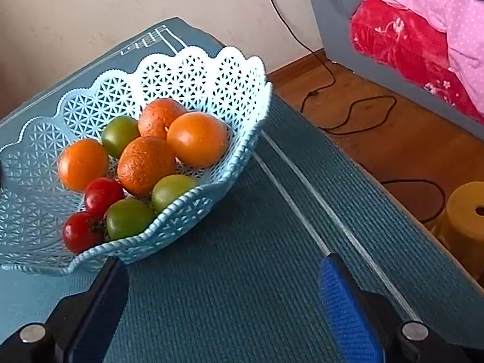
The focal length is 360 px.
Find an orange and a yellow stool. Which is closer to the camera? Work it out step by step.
Orange: pixel (199, 137), depth ≈ 22.0 cm
Yellow stool: pixel (475, 226), depth ≈ 67.8 cm
Compare the depths: 22.0 < 67.8
Closer to the camera: orange
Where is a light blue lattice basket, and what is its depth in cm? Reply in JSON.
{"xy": [17, 231], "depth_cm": 20.4}
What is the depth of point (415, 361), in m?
0.062
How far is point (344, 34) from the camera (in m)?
1.492
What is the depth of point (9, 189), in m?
0.231
